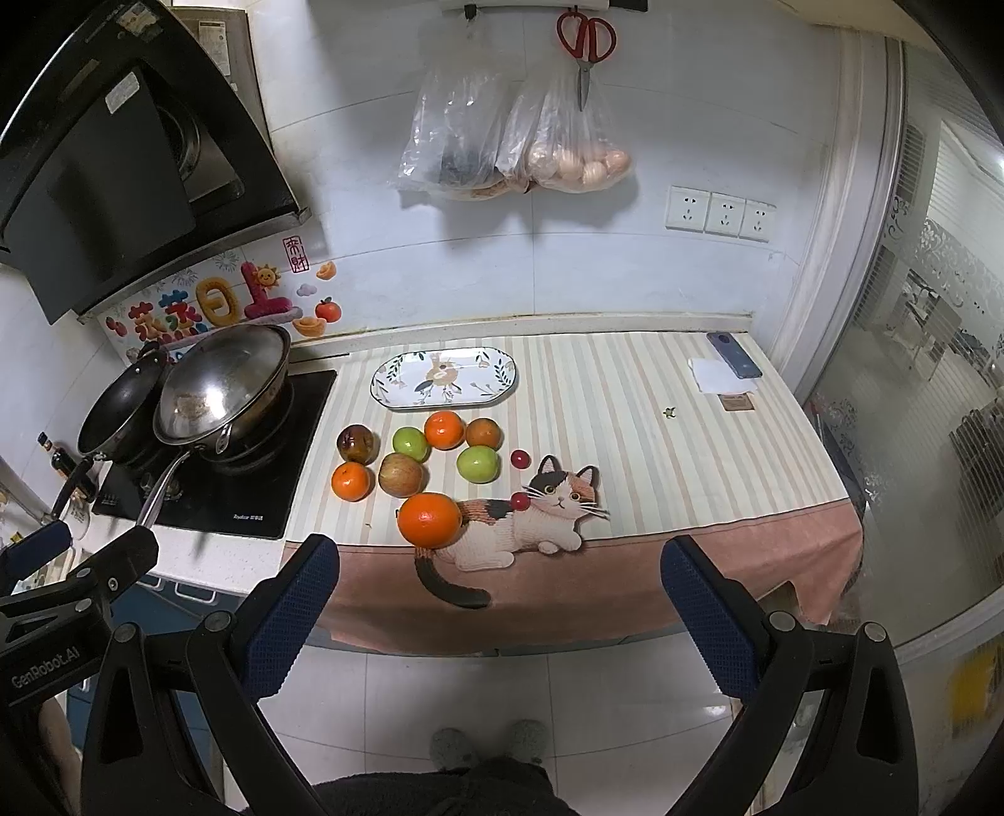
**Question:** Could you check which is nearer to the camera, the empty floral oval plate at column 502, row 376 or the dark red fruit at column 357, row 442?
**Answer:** the dark red fruit

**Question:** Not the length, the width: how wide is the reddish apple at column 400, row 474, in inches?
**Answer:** approximately 2.8 in

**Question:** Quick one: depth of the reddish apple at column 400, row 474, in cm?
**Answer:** approximately 54.5 cm

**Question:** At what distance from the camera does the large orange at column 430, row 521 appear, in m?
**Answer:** approximately 0.485 m

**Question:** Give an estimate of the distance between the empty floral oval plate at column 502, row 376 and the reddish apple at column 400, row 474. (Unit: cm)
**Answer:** approximately 28.7 cm

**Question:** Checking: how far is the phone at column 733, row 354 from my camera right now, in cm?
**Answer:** approximately 75.0 cm

